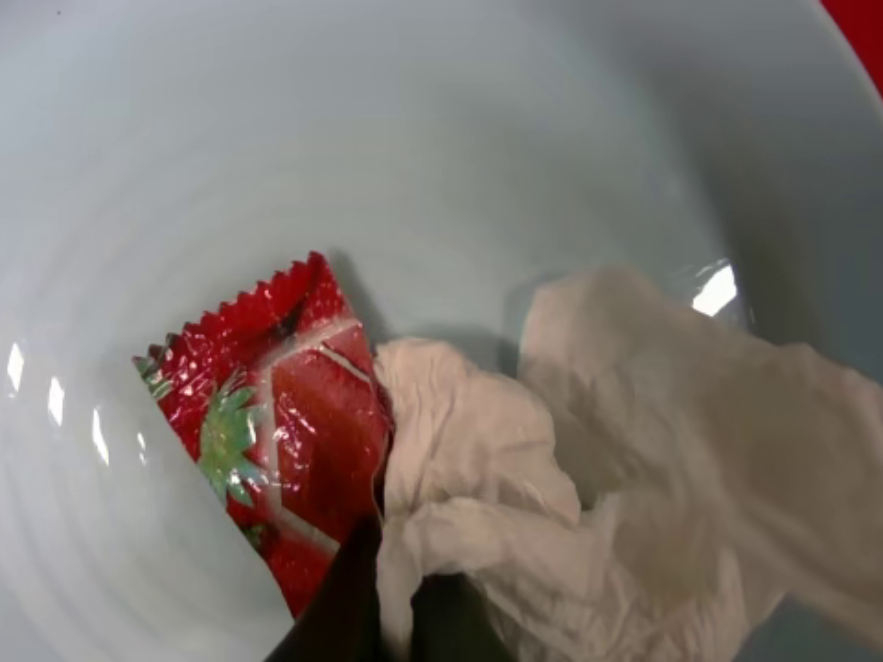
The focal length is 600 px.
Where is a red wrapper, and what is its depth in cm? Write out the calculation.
Location: (271, 396)
Endpoints: (213, 487), (378, 386)
Size in the image = √((378 − 213)² + (487 − 386)²) = 193 px
Actual size ≈ 2.9 cm
Depth = focal length × actual size ÷ size in the image = 600 × 2.9 ÷ 193 = 9.0 cm
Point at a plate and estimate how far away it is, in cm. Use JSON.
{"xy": [91, 157], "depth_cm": 9.3}
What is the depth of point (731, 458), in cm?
10.0
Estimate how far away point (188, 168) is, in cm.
9.5
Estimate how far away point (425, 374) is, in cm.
9.6
